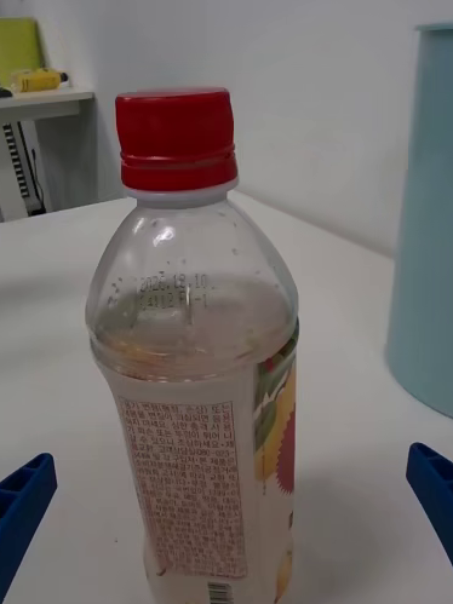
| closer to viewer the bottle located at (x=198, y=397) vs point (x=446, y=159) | bottle located at (x=198, y=397) |
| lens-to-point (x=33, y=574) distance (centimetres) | 22 |
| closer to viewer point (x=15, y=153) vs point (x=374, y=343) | point (x=374, y=343) |
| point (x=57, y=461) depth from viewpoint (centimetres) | 29 |
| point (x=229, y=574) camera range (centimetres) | 17 |
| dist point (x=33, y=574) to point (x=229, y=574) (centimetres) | 11 |
